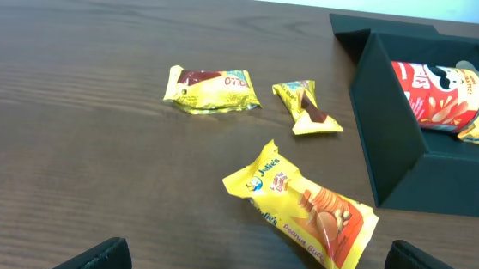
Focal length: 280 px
- Would a small rightward step of the gripper, as seen by the wrist camera, shrink its side-to-side gap to the yellow Apollo cake packet seen at 203,91?
= no
- If the gripper moved a little to the right in this view, would it get closer to the yellow Apollo cake packet seen at 203,91?
= no
